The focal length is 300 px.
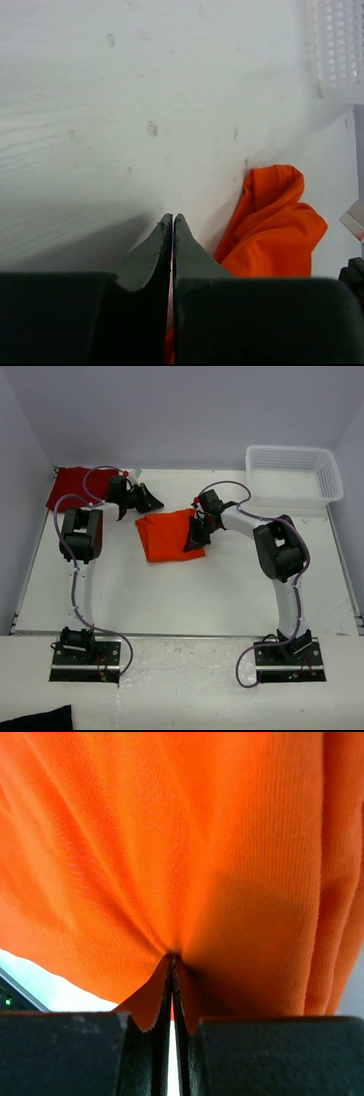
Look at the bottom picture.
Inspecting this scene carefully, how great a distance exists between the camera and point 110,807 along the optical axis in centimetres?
12.2

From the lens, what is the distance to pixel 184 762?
0.302ft

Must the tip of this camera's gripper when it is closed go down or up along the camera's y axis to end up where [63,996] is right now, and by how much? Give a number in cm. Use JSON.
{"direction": "down", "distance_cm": 7.5}

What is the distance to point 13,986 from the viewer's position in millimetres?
472

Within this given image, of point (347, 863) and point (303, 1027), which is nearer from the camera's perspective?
point (303, 1027)

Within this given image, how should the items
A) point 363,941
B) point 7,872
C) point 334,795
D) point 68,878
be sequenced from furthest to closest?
point 7,872, point 68,878, point 363,941, point 334,795

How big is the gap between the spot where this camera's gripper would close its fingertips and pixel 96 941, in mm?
45

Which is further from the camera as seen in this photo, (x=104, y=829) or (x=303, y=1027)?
(x=104, y=829)

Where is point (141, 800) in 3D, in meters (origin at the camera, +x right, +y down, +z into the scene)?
(-0.015, -0.042, 0.110)

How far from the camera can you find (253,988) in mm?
113

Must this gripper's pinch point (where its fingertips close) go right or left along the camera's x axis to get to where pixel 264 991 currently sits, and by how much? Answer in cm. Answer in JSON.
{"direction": "right", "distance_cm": 3.5}

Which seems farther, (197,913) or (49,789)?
(49,789)

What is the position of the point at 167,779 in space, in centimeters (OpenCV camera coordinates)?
(-0.5, -4.5, 10.0)

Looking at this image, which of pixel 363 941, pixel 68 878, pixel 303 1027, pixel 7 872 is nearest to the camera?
pixel 303 1027

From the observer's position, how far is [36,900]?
189 mm

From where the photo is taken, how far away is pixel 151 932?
14.3 cm

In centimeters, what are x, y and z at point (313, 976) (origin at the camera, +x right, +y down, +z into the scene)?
(4.6, 2.2, 10.6)

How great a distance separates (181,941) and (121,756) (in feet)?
0.251

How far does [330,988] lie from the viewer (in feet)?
0.349

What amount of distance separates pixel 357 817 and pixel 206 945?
0.064m

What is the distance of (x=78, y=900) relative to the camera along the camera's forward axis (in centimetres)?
15.7

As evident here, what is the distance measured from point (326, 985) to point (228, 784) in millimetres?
75

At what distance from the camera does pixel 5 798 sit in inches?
6.43

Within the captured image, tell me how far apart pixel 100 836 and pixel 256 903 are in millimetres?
76

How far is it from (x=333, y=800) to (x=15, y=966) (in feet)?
1.436

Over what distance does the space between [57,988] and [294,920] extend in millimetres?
315

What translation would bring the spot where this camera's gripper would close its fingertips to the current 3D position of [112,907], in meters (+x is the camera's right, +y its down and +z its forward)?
(-0.030, -0.023, 0.000)
